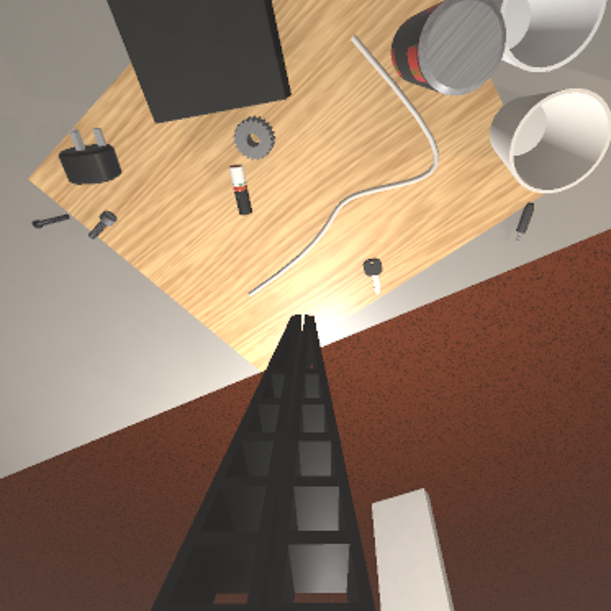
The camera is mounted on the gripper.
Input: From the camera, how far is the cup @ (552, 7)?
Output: Roughly 0.269 m.
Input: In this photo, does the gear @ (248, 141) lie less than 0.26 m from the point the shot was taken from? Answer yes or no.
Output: No
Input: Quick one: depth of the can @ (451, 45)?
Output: Estimated at 0.211 m.
